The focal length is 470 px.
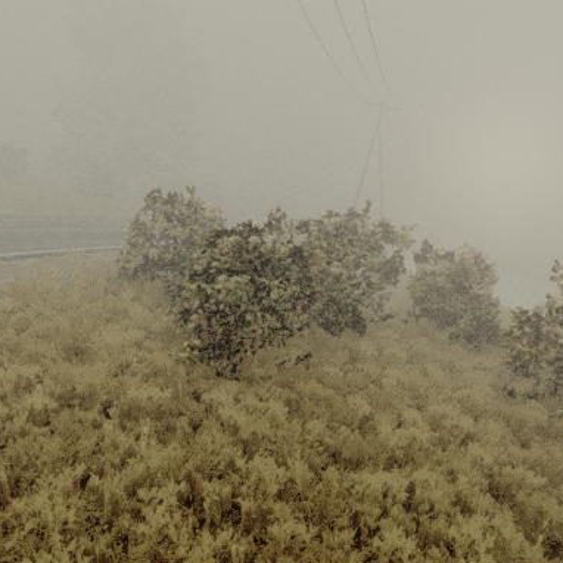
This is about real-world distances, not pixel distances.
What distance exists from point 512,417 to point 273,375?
474cm

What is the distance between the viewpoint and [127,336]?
30.2ft

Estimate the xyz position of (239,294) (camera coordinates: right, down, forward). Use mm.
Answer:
(-732, 251, 8380)

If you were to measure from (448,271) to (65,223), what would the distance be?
1717 centimetres

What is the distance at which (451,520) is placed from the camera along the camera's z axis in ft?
18.4

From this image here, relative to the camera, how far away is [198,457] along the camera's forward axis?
225 inches

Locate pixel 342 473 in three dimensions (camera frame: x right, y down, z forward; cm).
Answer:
(81, 254, 600)

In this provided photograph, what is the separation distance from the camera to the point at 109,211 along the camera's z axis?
3335cm

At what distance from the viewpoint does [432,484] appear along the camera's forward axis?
604 cm

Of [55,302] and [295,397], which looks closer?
[295,397]

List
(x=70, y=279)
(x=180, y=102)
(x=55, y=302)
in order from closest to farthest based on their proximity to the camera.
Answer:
(x=55, y=302) → (x=70, y=279) → (x=180, y=102)

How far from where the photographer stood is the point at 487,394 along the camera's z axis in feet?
35.5

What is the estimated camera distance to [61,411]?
244 inches

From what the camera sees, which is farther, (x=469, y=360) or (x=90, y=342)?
(x=469, y=360)

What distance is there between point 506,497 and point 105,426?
5.67m

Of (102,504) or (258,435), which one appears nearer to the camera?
(102,504)

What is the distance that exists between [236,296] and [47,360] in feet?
10.5

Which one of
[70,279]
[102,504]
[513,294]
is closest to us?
[102,504]

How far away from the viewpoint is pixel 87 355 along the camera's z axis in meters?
8.61

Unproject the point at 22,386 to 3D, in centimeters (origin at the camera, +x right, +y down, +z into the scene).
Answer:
(-375, 156, 689)

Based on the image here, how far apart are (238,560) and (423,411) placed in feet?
19.4
